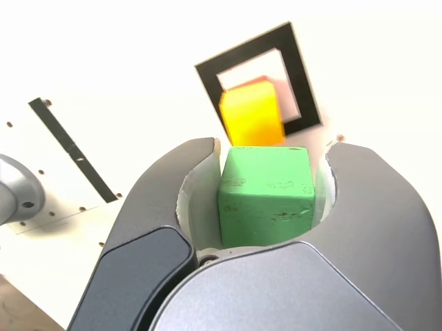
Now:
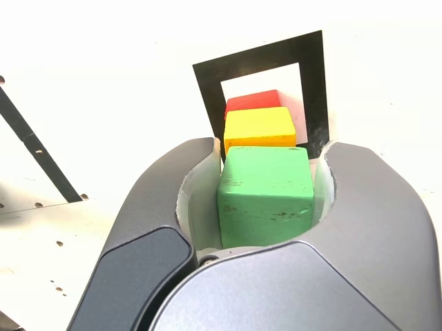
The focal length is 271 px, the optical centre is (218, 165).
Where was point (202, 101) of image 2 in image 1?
[206, 94]
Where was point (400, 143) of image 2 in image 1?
[381, 104]
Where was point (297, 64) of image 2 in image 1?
[279, 52]
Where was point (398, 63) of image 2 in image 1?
[362, 36]
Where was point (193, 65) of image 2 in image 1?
[195, 66]
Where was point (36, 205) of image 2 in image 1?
[80, 209]
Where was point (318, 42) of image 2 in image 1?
[290, 33]
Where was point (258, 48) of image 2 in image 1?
[245, 44]
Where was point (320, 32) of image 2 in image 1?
[289, 24]
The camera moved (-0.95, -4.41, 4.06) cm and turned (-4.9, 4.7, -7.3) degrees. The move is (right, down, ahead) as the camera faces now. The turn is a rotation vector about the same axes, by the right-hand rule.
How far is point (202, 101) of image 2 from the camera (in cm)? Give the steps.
Same point in image 1: (206, 94)
Lens distortion: small
Without the rotation = (206, 94) rotated by (4.9, -4.7, 7.3) degrees = (194, 66)
Parallax in y = 66 - 101 = -35 px
Pixels from centre = 66 - 165 = -99 px
Depth = (focal length * move down - pixels from centre * move ahead) / parallax = (271 * (-4.41) - (-99) * 4.06) / (-35) = (-1195.11 - (-401.94)) / (-35) = -793.17 / (-35) = 22.7 cm
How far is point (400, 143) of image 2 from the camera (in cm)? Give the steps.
Same point in image 1: (381, 104)
Lens distortion: small
Without the rotation = (381, 104) rotated by (4.9, -4.7, 7.3) degrees = (362, 102)
Parallax in y = 102 - 143 = -41 px
Pixels from centre = 102 - 165 = -63 px
Depth = (focal length * move down - pixels from centre * move ahead) / parallax = (271 * (-4.41) - (-63) * 4.06) / (-41) = (-1195.11 - (-255.78)) / (-41) = -939.33 / (-41) = 22.9 cm
